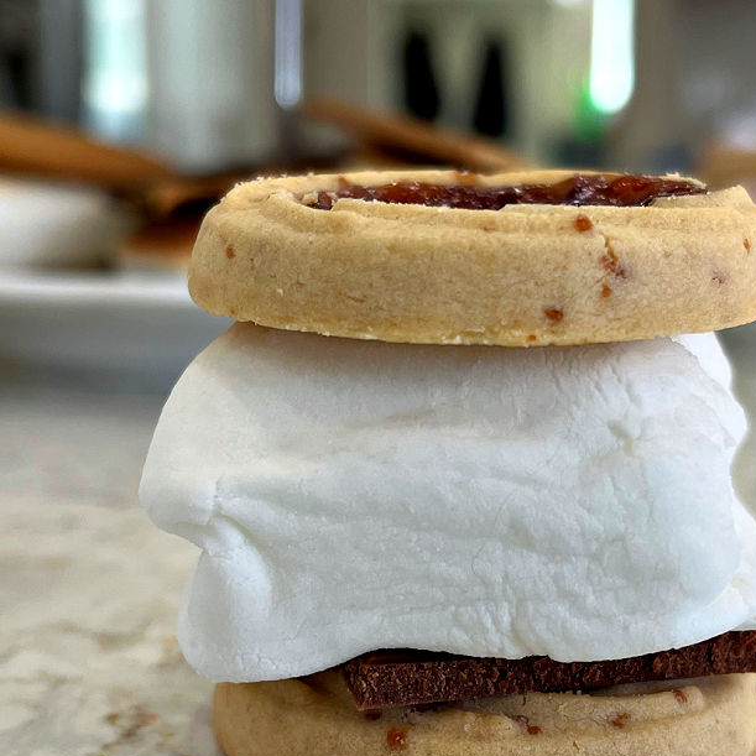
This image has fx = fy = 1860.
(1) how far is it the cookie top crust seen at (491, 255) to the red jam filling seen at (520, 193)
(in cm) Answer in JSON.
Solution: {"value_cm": 2.7}
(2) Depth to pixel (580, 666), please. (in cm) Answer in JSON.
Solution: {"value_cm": 16.2}
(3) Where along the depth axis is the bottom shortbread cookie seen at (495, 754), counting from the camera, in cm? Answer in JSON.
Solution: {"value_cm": 15.9}
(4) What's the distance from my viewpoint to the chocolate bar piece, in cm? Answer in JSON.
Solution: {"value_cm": 16.1}
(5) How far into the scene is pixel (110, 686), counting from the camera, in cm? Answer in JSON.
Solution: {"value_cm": 18.8}
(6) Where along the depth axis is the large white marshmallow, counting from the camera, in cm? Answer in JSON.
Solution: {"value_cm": 15.4}
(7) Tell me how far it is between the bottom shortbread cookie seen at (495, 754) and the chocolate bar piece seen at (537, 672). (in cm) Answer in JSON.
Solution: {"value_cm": 0.8}
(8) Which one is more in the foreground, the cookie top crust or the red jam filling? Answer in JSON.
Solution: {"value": "cookie top crust"}
